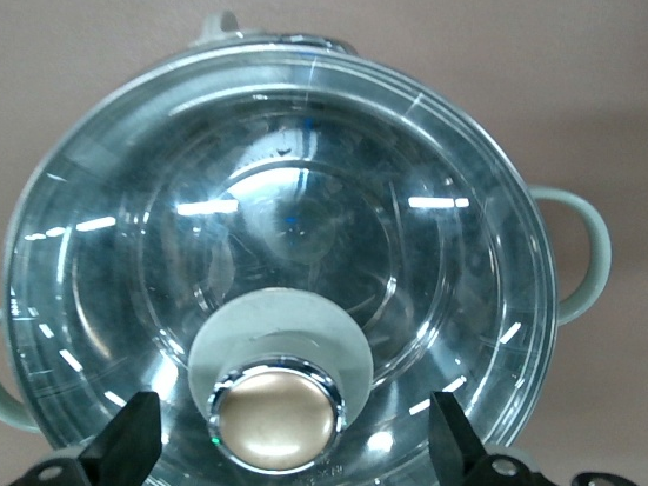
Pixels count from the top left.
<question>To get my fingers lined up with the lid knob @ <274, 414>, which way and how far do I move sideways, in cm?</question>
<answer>About 0.6 cm left.</answer>
